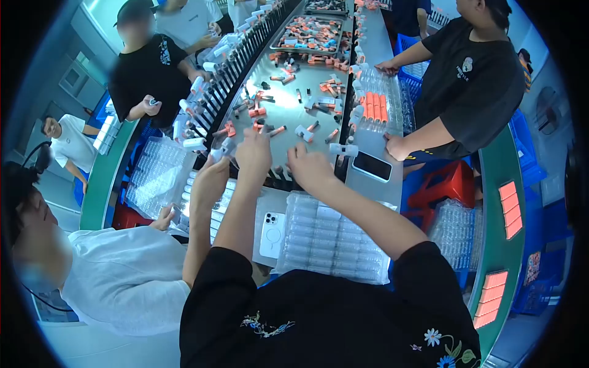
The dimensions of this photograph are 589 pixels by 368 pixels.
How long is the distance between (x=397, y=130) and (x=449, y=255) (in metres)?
0.719

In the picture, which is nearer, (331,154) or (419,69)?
(331,154)

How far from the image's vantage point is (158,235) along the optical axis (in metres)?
0.484

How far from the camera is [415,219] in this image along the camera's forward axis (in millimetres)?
1179

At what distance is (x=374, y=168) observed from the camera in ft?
3.928

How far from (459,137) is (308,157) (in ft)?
1.727

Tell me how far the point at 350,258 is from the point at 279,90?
2.655 ft

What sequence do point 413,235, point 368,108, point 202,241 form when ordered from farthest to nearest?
1. point 368,108
2. point 202,241
3. point 413,235

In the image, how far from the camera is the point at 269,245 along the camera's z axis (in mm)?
639

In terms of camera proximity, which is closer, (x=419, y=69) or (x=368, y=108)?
(x=368, y=108)

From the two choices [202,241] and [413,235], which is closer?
[413,235]

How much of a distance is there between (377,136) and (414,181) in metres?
1.122

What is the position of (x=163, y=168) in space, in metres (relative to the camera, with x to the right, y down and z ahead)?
(-0.567, -0.079, 0.679)

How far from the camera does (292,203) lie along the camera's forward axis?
0.636 meters

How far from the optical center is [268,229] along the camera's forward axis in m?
0.654

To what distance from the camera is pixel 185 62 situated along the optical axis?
0.814 m

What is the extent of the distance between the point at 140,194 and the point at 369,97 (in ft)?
3.724

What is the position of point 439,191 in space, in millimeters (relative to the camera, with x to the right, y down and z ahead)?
(1029, 38, 1029)

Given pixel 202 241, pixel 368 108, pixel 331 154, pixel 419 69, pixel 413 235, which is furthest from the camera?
pixel 419 69

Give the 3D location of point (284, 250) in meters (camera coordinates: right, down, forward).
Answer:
(-0.026, 0.212, 0.595)

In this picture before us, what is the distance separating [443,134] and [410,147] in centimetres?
15.6

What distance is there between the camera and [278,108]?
816mm

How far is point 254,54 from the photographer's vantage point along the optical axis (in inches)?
37.45
